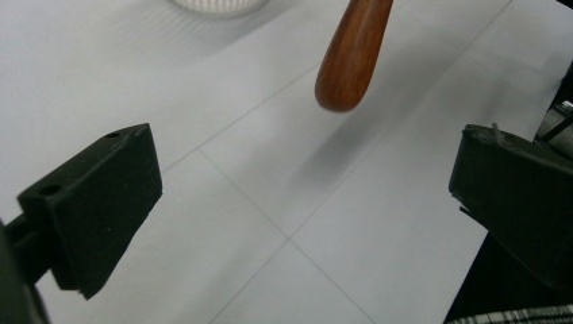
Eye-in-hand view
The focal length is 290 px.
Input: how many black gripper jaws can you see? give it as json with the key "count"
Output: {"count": 2}
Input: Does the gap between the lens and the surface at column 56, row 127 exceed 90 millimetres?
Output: Yes
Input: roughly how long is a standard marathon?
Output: a marathon is about 42.2 kilometres long.
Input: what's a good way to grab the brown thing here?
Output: close the jaws around its sides
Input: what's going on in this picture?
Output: two black gripper jaws are over a pale surface marked with thin lines, with a smooth brown wooden handle-like piece and part of a whitish textured object near the top.
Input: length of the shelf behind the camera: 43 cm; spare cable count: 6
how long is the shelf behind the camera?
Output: it's 43 cm long.
